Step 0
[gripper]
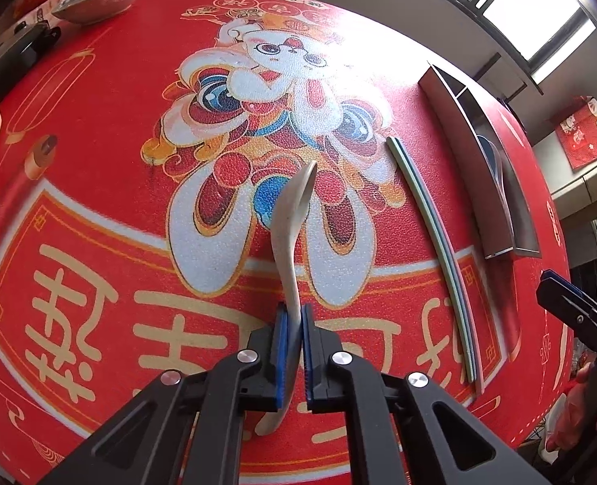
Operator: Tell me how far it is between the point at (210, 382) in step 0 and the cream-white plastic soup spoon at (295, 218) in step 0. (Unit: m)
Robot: 0.081 metres
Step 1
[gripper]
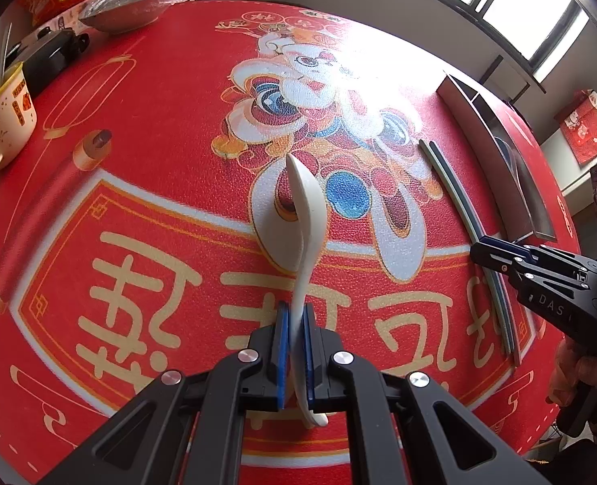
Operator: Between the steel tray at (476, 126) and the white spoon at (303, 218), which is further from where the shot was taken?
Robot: the steel tray
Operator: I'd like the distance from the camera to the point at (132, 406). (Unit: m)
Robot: 0.049 metres
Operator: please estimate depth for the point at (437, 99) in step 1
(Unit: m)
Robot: 0.285 metres
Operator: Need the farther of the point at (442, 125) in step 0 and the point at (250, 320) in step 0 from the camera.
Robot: the point at (442, 125) in step 0
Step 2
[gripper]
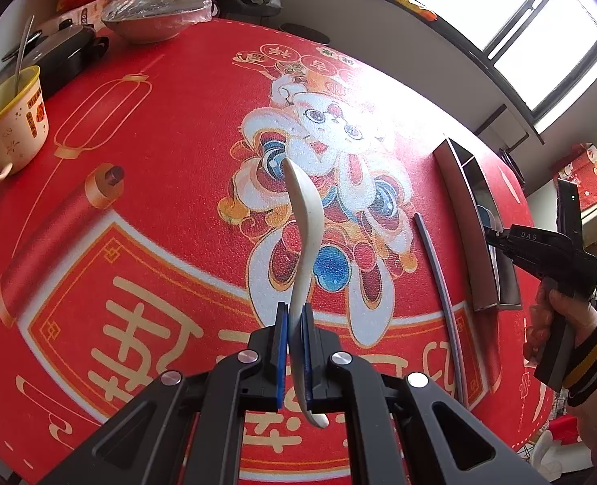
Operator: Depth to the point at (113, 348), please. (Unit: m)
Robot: 0.118 metres
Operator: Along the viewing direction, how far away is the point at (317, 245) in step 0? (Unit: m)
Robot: 0.148 metres
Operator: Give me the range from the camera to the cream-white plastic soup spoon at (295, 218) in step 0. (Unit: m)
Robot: 0.118 metres
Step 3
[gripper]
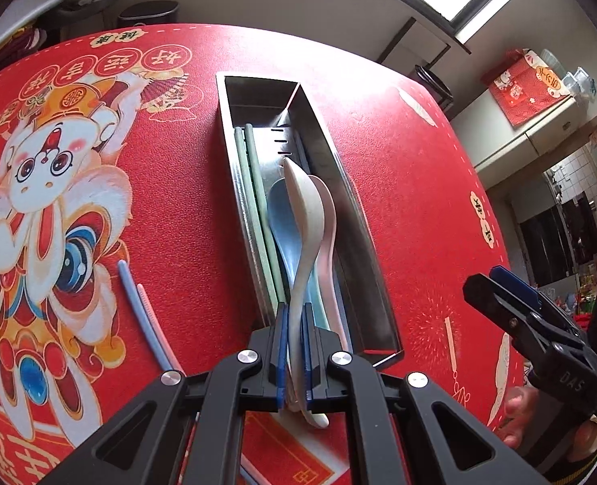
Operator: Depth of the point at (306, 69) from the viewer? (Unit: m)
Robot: 0.316 metres
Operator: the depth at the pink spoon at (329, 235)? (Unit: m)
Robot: 0.191 metres
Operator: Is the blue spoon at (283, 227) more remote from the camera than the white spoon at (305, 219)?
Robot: yes
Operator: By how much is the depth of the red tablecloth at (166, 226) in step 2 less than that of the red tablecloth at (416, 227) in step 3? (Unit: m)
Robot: 0.110 metres
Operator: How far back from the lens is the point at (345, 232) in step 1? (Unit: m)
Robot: 0.156 metres
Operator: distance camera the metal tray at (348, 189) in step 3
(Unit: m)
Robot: 0.194 metres
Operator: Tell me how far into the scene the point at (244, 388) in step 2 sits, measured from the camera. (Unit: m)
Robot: 0.068 metres
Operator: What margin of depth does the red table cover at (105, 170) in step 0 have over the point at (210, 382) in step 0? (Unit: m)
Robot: 0.060 metres
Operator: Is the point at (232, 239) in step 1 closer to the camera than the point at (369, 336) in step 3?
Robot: yes
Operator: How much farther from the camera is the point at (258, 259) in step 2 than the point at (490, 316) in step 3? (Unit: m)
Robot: 0.080 metres
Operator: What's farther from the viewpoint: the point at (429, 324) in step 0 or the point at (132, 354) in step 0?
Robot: the point at (429, 324) in step 0
